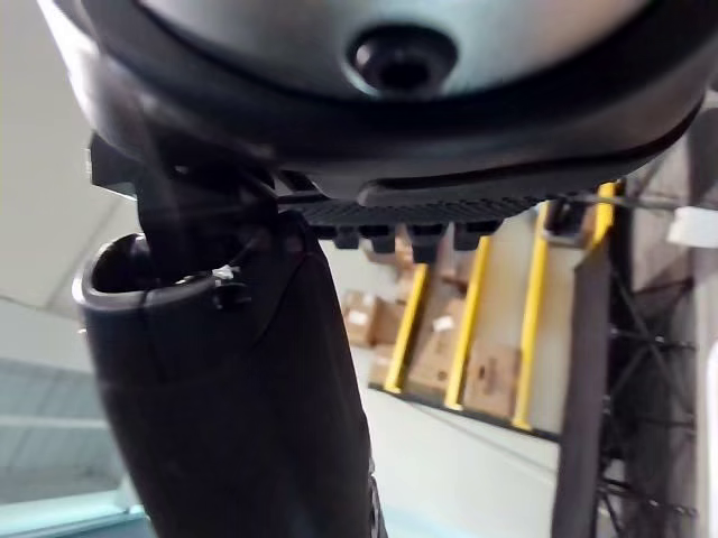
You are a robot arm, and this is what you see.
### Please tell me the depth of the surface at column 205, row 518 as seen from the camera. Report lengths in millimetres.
70 mm

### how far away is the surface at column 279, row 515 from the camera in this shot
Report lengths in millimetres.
73 mm

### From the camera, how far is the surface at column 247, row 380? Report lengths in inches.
2.5 in

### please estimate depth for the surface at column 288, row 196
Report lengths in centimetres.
7.4 cm

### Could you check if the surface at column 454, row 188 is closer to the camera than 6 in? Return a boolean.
True

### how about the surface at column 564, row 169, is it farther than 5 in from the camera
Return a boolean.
False

